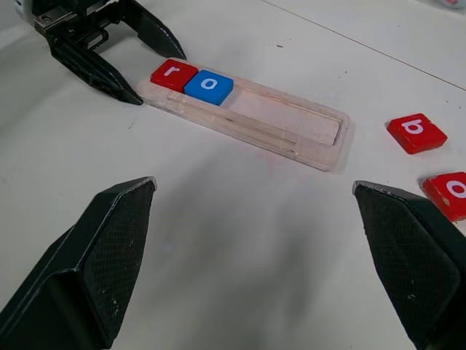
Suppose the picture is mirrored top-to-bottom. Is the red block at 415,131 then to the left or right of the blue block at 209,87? Right
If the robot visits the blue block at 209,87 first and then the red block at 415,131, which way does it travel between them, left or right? Right
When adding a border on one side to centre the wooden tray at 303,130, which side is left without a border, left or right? Left
